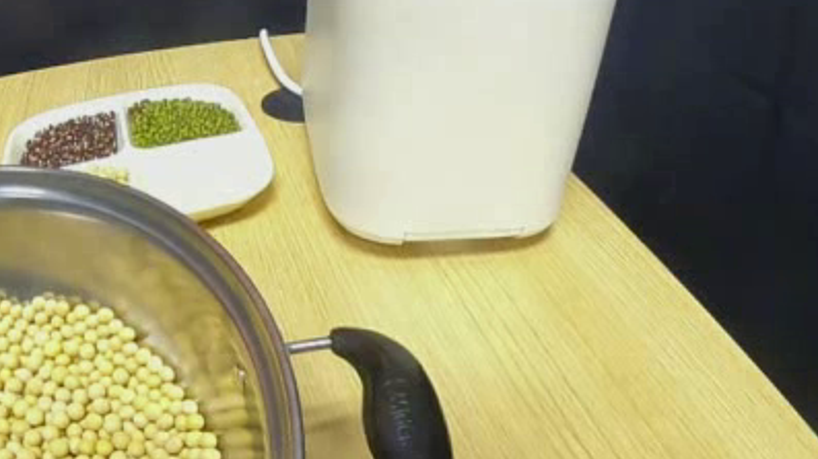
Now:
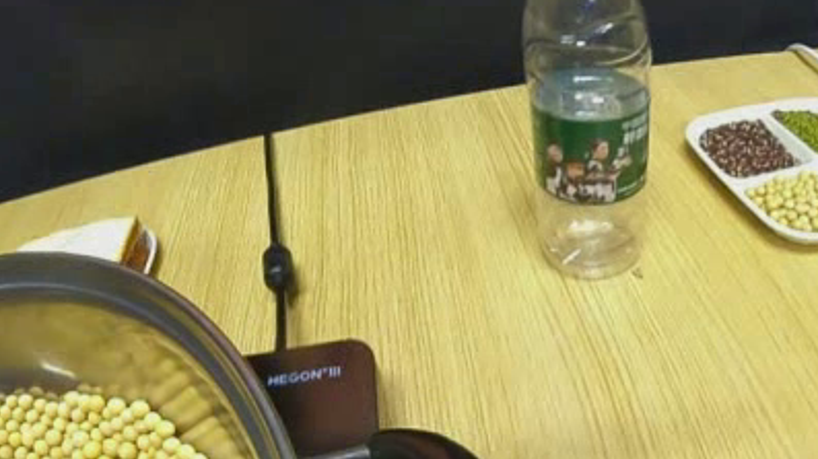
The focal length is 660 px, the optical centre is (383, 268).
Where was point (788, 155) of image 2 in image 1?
[109, 148]
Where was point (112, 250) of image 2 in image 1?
out of view
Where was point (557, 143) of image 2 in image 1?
out of view
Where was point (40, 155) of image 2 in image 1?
out of view
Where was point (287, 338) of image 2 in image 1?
out of view
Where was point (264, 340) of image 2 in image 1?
out of view
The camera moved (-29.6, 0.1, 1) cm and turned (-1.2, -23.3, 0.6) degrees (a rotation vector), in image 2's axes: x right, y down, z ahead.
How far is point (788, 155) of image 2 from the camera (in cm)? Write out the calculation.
Same point in image 1: (109, 148)
Lens distortion: too large to triangulate
Depth by eye ≈ 39.0 cm
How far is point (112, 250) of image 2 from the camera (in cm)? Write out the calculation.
Same point in image 1: out of view, so can't triangulate
Depth by eye ≈ 39.2 cm
